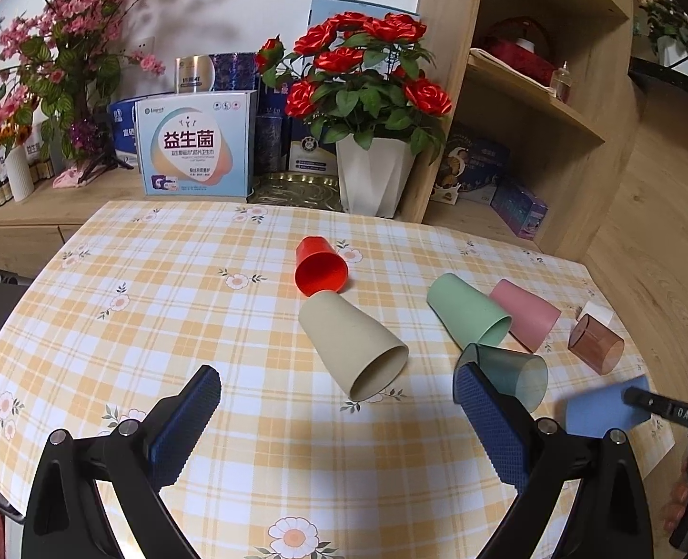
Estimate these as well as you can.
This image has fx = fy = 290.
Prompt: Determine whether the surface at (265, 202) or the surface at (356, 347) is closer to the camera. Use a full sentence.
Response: Between the surface at (265, 202) and the surface at (356, 347), the one more in the foreground is the surface at (356, 347).

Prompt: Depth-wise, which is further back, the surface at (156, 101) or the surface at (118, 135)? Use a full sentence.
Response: Seen from the camera, of the surface at (156, 101) and the surface at (118, 135) the further one is the surface at (118, 135).

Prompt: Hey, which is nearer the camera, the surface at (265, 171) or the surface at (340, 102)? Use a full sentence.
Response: In this photo, of the surface at (265, 171) and the surface at (340, 102), the one closer to the camera is the surface at (340, 102).

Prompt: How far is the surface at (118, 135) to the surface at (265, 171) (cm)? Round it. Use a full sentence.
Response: A straight line from the surface at (118, 135) to the surface at (265, 171) would be 52 centimeters long.

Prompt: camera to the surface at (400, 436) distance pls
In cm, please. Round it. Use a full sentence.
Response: The camera is separated from the surface at (400, 436) by 25 centimeters.

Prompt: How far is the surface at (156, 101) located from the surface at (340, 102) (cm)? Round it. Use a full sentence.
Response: The distance from the surface at (156, 101) to the surface at (340, 102) is 41 centimeters.

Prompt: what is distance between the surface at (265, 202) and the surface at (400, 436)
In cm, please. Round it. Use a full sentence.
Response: From the surface at (265, 202) to the surface at (400, 436) it is 52 centimeters.

